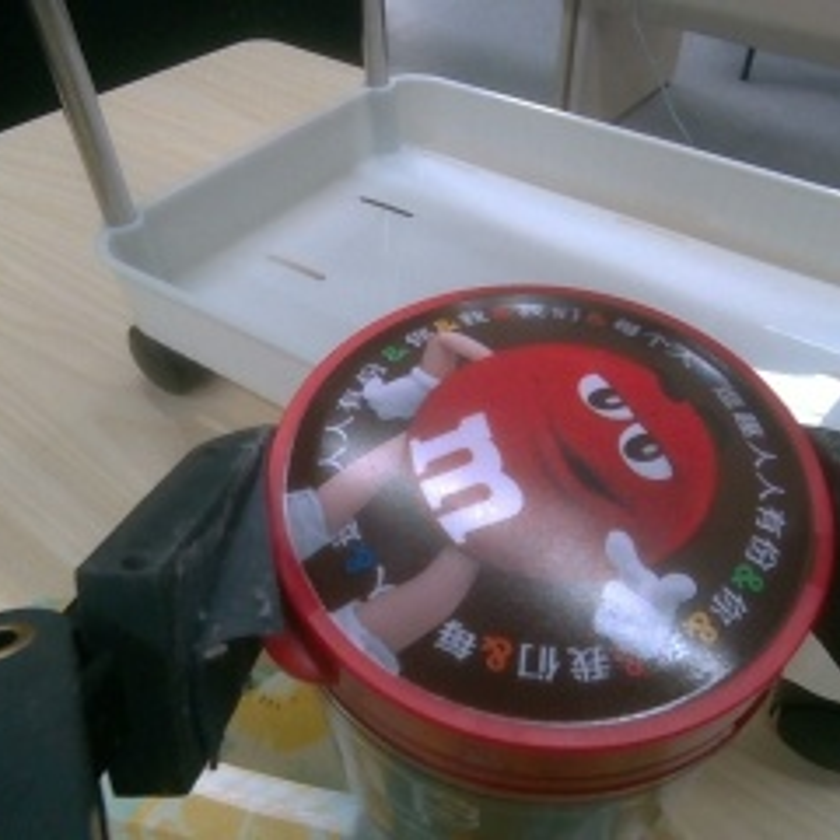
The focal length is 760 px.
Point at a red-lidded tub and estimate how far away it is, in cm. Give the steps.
Position in the image: (551, 519)
Edges: (278, 561), (831, 561)
Span in pixels = 831 − 278 = 553 px
Actual span ≈ 5.7 cm
Depth = focal length × actual span ÷ span in pixels = 760 × 5.7 ÷ 553 = 7.8 cm
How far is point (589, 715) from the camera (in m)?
0.068
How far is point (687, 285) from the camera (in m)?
0.332
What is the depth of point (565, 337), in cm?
9.8
